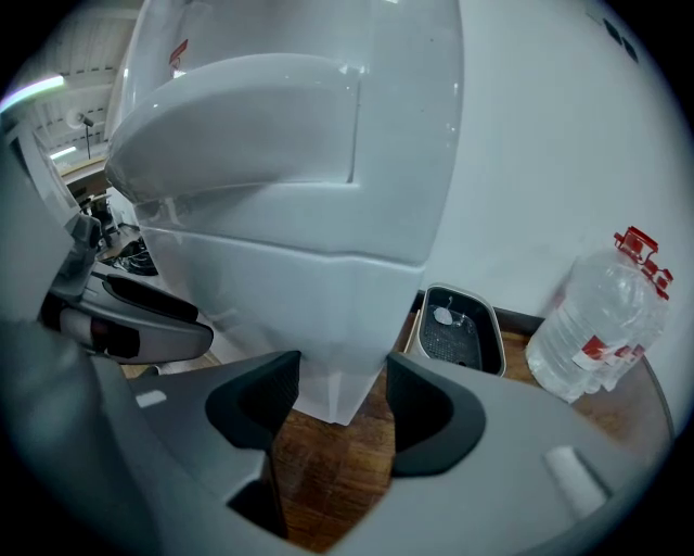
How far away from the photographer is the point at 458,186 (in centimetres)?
31.2

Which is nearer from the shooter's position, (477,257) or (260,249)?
(260,249)

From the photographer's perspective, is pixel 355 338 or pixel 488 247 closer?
pixel 355 338

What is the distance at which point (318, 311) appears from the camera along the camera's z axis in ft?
0.228

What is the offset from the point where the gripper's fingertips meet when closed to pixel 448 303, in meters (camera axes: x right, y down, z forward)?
(0.255, 0.024, 0.248)

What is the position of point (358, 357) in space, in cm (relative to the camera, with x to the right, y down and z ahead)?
(0.7, 4.7, 8.2)

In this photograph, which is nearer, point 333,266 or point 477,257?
point 333,266

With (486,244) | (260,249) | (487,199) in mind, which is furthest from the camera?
(486,244)

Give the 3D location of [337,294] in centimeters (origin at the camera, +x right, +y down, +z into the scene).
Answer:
(-0.3, 0.9, 6.2)

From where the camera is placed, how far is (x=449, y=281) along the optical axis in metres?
0.428

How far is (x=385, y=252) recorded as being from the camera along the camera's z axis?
51mm

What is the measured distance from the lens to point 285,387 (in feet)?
0.239

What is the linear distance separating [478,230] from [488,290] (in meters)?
0.201

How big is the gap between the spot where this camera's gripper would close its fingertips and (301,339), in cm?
3.1

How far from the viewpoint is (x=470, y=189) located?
30.7 cm

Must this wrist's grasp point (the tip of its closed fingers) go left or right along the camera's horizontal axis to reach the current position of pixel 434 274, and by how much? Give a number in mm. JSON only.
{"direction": "right", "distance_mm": 258}

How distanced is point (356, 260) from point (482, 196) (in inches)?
17.64

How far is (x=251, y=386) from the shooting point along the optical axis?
4.9 cm

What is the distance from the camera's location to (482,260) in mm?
380

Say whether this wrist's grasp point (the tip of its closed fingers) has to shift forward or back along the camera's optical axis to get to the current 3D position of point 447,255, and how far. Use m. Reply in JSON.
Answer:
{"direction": "forward", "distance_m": 0.293}

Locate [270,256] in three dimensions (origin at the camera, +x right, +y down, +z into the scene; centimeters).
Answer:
(-3.1, -0.6, 6.4)

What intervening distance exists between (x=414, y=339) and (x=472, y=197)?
35.2 cm

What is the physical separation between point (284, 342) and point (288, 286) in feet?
0.161

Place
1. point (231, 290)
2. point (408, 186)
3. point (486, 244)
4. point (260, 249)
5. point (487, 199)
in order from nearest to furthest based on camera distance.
1. point (408, 186)
2. point (260, 249)
3. point (231, 290)
4. point (487, 199)
5. point (486, 244)

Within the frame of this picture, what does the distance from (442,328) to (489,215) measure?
30.5 centimetres

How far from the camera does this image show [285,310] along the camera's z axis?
3.02 inches

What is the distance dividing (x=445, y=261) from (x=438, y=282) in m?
0.087
